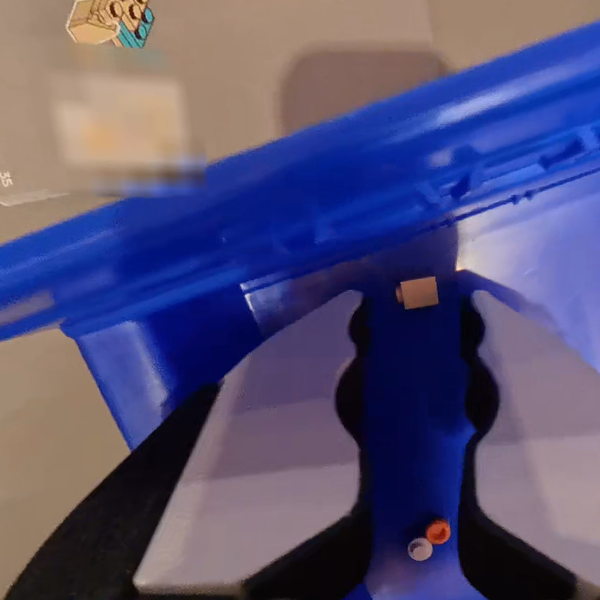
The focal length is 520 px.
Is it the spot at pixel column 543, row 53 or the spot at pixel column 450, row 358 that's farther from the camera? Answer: the spot at pixel column 450, row 358
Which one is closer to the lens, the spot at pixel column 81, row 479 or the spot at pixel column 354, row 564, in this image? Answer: the spot at pixel column 354, row 564
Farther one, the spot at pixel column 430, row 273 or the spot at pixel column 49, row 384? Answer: the spot at pixel column 49, row 384
